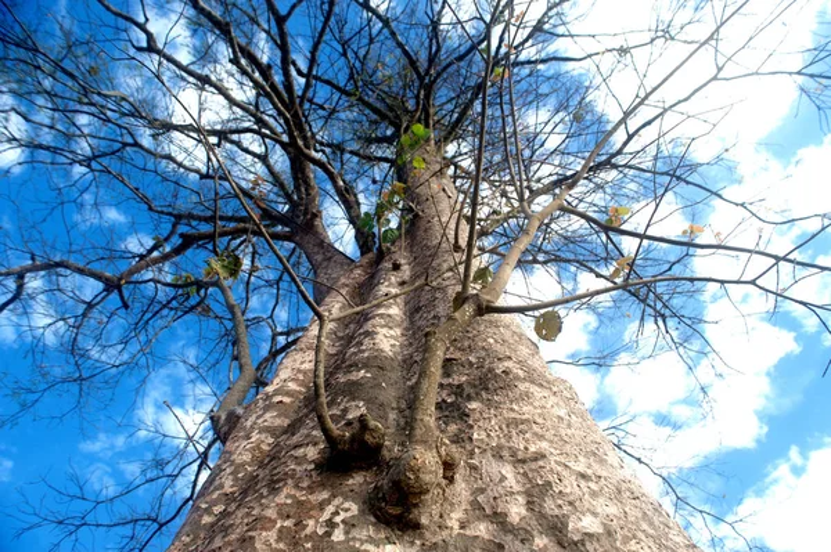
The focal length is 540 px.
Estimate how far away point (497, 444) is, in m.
0.90
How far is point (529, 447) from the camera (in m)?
0.89
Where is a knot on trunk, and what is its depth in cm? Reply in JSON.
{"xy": [413, 486], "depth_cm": 72.7}
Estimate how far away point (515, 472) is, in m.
0.84
